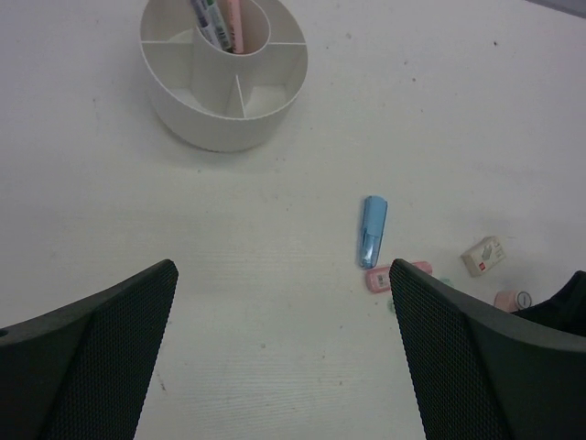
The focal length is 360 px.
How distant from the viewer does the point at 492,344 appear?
0.078 metres

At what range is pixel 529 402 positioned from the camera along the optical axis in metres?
0.065

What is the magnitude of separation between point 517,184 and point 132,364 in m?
0.555

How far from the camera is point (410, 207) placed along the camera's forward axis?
44.5 cm

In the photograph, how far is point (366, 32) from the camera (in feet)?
1.600

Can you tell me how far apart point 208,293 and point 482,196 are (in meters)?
0.382

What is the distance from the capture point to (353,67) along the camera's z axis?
46.7cm

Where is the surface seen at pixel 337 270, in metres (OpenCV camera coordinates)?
(0.043, 0.053, 0.396)

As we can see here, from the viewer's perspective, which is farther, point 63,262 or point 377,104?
point 377,104

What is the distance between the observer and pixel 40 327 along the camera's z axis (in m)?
0.078

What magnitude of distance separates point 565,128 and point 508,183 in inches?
6.95

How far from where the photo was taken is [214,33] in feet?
0.962

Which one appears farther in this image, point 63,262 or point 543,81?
point 543,81

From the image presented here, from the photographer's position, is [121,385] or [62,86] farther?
[62,86]

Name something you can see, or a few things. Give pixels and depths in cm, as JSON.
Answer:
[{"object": "white staple box", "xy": [482, 256], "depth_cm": 44.3}, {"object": "round white tub", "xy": [224, 78], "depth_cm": 31.0}]

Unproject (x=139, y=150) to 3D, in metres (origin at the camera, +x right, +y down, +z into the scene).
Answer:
(-0.161, -0.073, 0.359)

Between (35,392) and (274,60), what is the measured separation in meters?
0.329

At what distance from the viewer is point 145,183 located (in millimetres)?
354
